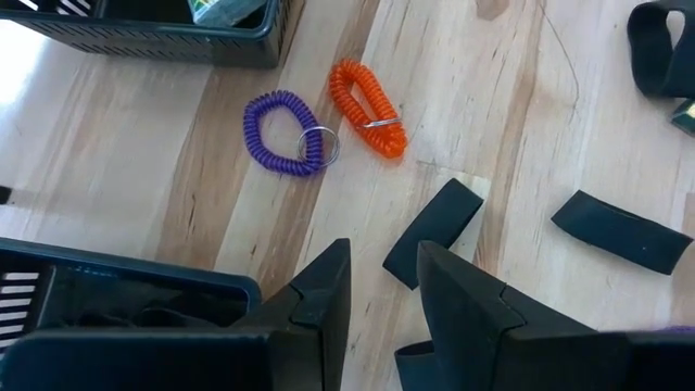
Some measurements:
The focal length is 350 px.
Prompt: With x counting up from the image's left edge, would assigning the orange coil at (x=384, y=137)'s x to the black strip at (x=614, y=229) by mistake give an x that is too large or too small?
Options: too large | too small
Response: too small

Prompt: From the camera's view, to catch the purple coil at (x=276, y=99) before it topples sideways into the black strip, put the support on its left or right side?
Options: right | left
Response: right

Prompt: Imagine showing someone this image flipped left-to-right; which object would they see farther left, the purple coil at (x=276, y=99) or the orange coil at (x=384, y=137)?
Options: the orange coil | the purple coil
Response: the orange coil

